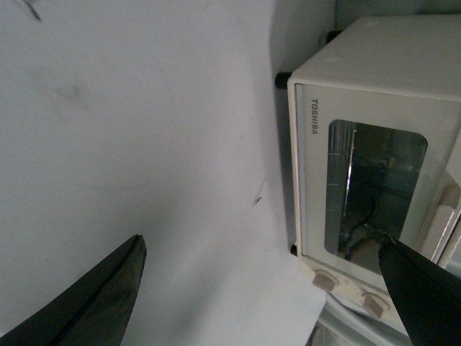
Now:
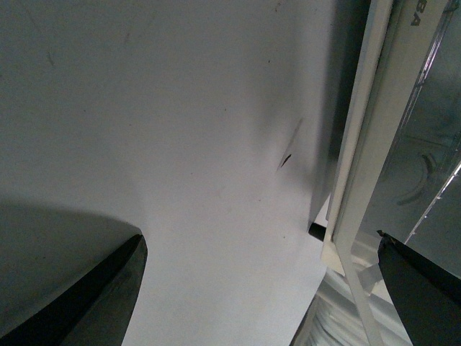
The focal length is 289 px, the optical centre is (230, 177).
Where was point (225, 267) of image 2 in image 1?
[225, 258]
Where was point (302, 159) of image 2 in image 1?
[271, 199]
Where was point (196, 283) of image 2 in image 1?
[209, 262]
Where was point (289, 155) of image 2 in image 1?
[260, 197]
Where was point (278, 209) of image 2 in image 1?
[257, 229]
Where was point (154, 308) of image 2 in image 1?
[190, 268]
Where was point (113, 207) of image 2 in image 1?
[180, 217]
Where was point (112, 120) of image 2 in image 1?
[182, 188]
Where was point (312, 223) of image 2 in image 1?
[291, 245]
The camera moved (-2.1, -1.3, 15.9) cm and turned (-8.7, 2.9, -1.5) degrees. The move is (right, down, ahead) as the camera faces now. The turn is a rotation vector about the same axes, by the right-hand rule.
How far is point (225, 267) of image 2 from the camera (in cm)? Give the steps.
In image 1: (225, 258)
Lens distortion: small
Without the rotation = (225, 258) rotated by (8.7, -2.9, 1.5) degrees = (209, 212)
Parallax in y = 212 - 267 = -55 px
Pixels from centre = 212 - 177 = 35 px
Depth = (focal length * move down - pixels from centre * move ahead) / parallax = (289 * (-1.3) - 35 * 15.9) / (-55) = (-375.7 - 556.5) / (-55) = -932.2 / (-55) = 16.9 cm
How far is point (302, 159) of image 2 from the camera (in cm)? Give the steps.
In image 1: (271, 199)
Lens distortion: small
Without the rotation = (271, 199) rotated by (8.7, -2.9, 1.5) degrees = (256, 156)
Parallax in x = 256 - 302 = -46 px
Pixels from centre = 256 - 230 = 26 px
Depth = (focal length * move right - pixels from centre * move ahead) / parallax = (289 * (-2.1) - 26 * 15.9) / (-46) = (-606.9 - 413.4) / (-46) = -1020.3 / (-46) = 22.2 cm
